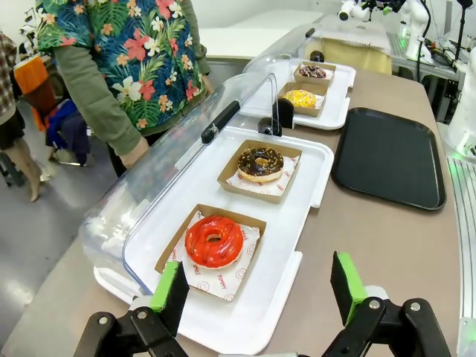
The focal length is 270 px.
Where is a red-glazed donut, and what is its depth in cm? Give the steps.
Pixel: (213, 239)
Endpoints: (185, 242), (242, 242)
Size in pixels = 242 - 185 = 57 px
Real size ≈ 9.3 cm
Distance from the camera = focal length × real size / size in pixels = 270 × 9.3 / 57 = 44.1 cm
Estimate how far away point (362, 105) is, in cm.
74.0
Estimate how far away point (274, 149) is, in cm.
58.3
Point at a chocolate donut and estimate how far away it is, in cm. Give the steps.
Pixel: (260, 163)
Endpoints: (238, 165), (282, 165)
Size in pixels = 282 - 238 = 44 px
Real size ≈ 9.1 cm
Distance from the camera = focal length × real size / size in pixels = 270 × 9.1 / 44 = 55.8 cm
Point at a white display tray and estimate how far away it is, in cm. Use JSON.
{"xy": [239, 326], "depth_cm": 34.3}
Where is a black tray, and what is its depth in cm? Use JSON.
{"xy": [387, 160], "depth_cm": 55.9}
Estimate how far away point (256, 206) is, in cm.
50.1
